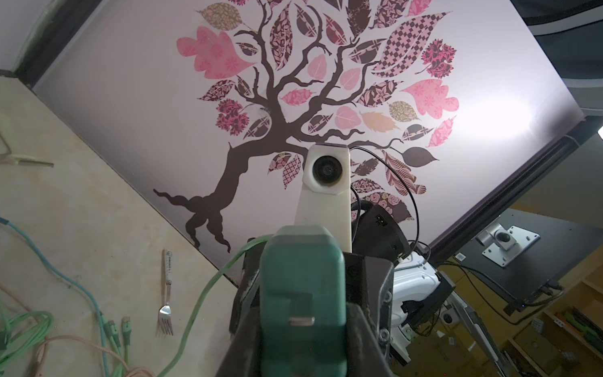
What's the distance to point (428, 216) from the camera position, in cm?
75.1 centimeters.
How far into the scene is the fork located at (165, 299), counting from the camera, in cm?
51.2 centimeters.
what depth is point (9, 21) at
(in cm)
52.8 centimeters.
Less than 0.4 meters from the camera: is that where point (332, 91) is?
Nope.
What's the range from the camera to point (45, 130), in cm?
53.7 centimeters.
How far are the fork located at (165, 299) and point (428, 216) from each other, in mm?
657 millimeters.
